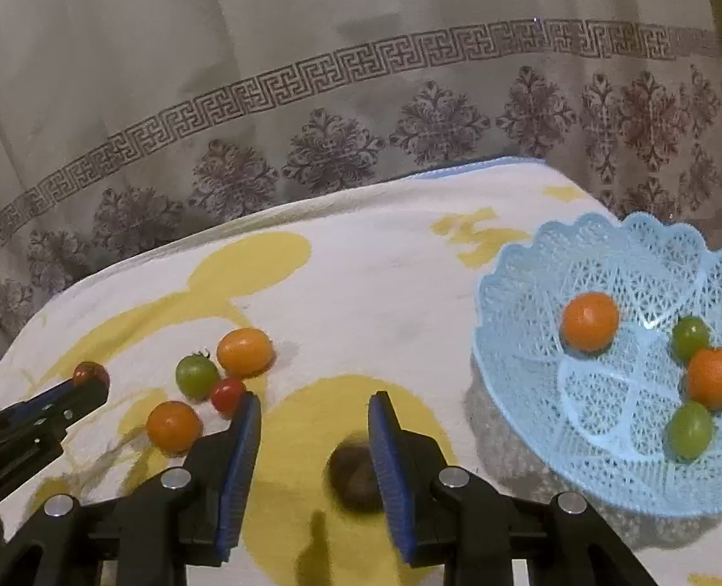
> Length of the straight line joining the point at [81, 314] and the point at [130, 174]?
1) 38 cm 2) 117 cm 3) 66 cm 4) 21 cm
4)
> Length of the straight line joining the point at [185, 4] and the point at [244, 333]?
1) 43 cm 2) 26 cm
1)
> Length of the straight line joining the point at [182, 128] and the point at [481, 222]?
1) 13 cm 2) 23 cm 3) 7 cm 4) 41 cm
4)
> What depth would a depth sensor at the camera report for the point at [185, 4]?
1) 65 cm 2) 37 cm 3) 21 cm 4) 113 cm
2)
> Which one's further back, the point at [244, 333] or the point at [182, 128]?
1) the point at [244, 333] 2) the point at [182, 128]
2)
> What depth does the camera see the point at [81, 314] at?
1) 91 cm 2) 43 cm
2)
